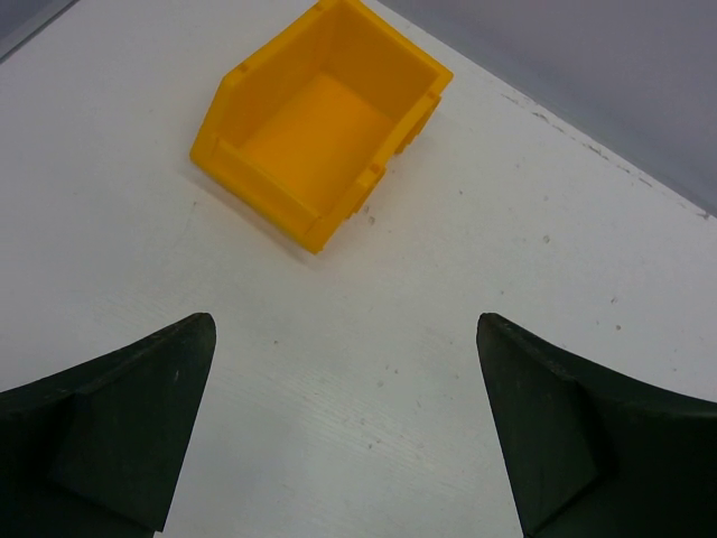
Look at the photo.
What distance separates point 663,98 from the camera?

0.459 m from the camera.

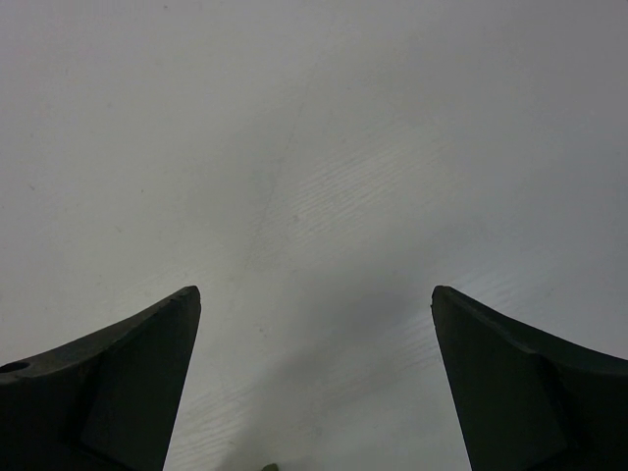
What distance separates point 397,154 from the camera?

0.254 m from the camera.

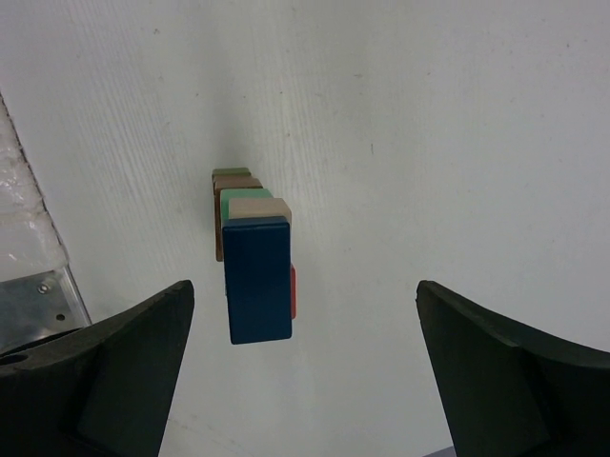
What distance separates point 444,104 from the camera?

0.339 m from the camera.

